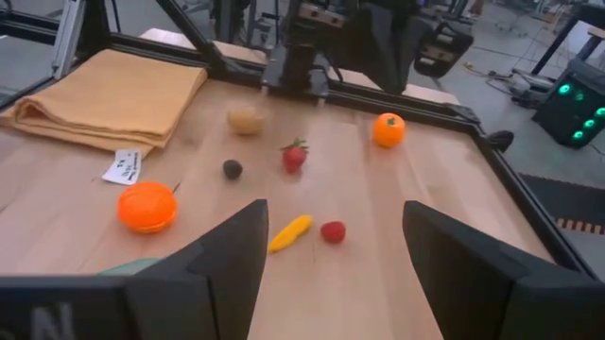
[request] Measured horizontally, which side edge of the photo is a shorter distance from the orange toy fruit seen at 147,201: right or left?
[reply] left
[request] Suppose a robot labels objects in order along a horizontal pass, and the red strawberry seen at 295,151 gets a later label than the orange toy fruit seen at 147,201. Did it start at the right or left?
[reply] left
